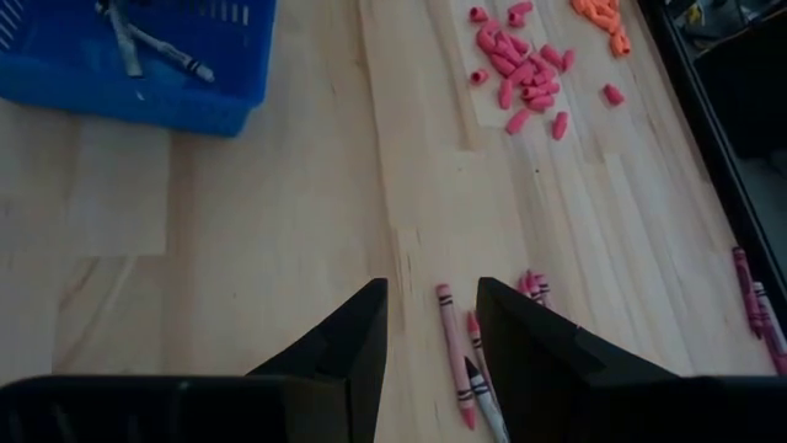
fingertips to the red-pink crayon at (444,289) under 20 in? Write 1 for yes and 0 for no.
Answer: 1
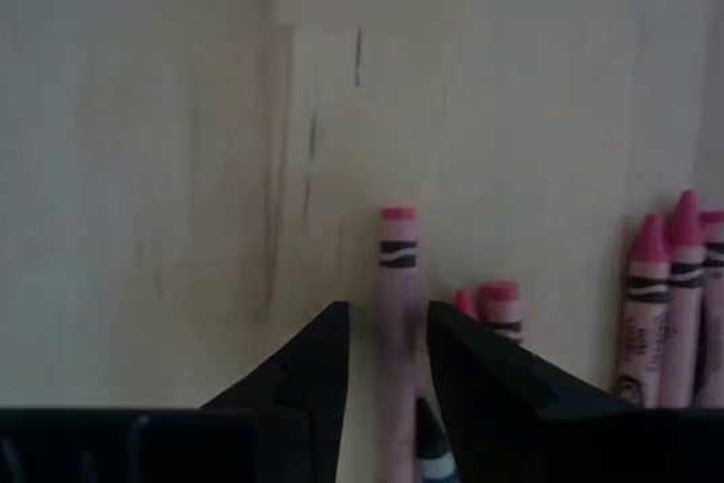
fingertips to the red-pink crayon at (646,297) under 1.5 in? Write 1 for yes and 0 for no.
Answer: 0
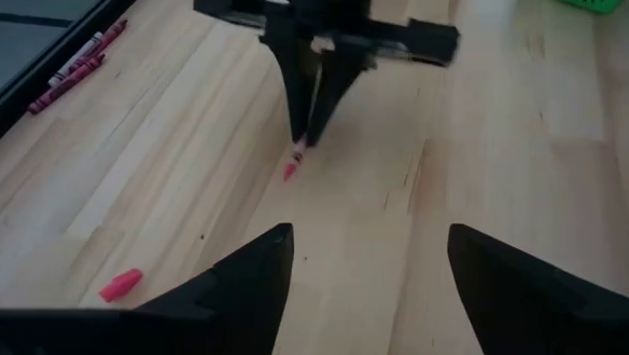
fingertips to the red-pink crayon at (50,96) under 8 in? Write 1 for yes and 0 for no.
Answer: 0
